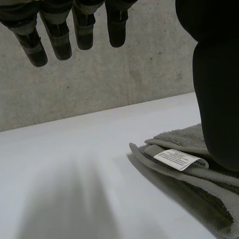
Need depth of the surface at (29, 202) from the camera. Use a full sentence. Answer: In camera coordinates, the surface at (29, 202) has a depth of 11.9 in.
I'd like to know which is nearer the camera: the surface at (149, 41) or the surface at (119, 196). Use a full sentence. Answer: Between the surface at (119, 196) and the surface at (149, 41), the nearer to the camera turns out to be the surface at (119, 196).
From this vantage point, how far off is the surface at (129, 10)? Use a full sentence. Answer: Measured from the camera, the surface at (129, 10) is 25.8 in away.
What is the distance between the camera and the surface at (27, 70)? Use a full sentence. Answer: The surface at (27, 70) is at a depth of 23.7 in.
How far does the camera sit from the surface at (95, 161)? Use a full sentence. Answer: In camera coordinates, the surface at (95, 161) has a depth of 15.0 in.
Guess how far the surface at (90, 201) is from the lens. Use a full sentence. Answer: The distance between the camera and the surface at (90, 201) comes out to 11.5 in.
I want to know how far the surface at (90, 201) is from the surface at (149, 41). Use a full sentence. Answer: The vector from the surface at (90, 201) to the surface at (149, 41) has a length of 23.7 in.
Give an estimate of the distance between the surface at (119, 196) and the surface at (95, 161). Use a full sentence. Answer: Measured point to point, the surface at (119, 196) and the surface at (95, 161) are 4.1 in apart.
